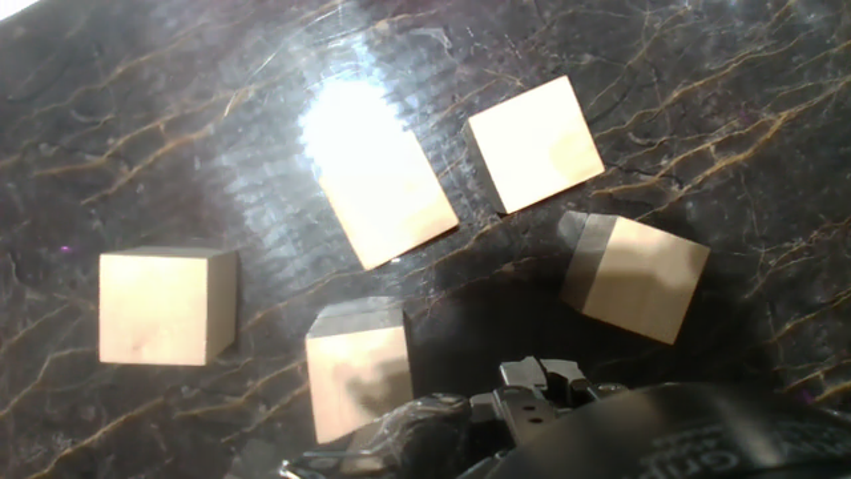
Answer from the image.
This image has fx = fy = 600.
Keeping the block at [166, 325] where it is, which way must the tan cube at [636, 266] be moved to reach it, right or left? Left.
Would the tan cube at [636, 266] be too wide to fit between fingers spread 0.04 meters apart? Return a boolean. True
